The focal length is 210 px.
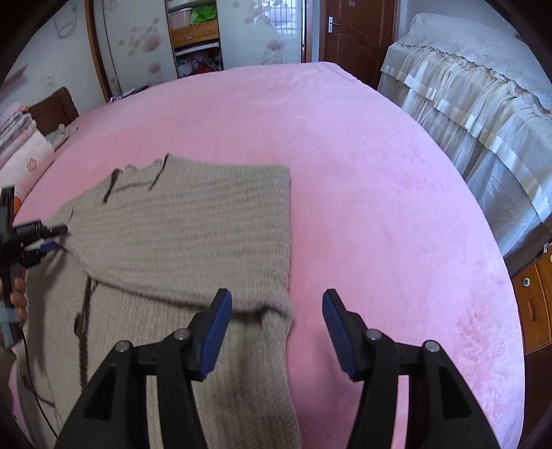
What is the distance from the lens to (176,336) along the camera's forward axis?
0.253 ft

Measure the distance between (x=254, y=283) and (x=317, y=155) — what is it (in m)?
0.223

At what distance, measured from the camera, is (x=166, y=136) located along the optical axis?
40.1cm

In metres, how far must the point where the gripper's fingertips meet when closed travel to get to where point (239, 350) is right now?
0.066

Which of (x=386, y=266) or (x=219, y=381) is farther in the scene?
(x=386, y=266)

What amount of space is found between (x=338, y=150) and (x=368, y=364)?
321 millimetres

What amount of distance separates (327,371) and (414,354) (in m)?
0.107

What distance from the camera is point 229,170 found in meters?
0.282

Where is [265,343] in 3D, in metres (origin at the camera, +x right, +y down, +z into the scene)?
(-0.009, 0.084, 0.154)

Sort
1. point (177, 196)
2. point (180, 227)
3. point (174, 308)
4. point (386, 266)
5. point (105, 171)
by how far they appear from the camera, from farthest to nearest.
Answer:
point (105, 171) → point (177, 196) → point (180, 227) → point (386, 266) → point (174, 308)

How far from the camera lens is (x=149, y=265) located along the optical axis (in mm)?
200

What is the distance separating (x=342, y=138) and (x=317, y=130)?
0.171ft

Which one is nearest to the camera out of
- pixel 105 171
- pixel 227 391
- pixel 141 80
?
pixel 227 391

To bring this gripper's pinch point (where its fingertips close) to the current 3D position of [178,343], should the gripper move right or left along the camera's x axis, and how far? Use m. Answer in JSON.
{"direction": "left", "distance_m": 0.041}

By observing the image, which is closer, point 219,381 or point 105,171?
point 219,381

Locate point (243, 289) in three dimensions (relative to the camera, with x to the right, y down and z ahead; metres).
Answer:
(-0.029, 0.045, 0.181)

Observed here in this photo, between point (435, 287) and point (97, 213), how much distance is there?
0.487 meters

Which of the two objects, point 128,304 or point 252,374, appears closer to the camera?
point 252,374

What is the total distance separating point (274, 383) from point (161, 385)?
0.107 metres

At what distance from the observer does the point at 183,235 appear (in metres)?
0.220

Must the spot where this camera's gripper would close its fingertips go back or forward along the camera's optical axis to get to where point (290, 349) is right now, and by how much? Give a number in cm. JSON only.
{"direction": "forward", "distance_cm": 3.0}

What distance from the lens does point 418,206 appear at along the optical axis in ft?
0.788

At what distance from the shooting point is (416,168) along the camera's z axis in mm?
283

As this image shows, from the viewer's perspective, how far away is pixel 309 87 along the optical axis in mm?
536

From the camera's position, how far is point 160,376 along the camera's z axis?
53 millimetres

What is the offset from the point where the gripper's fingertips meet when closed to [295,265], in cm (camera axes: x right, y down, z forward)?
(1.7, -0.9, 7.8)

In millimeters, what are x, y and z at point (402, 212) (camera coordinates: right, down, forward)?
(160, -32, 236)
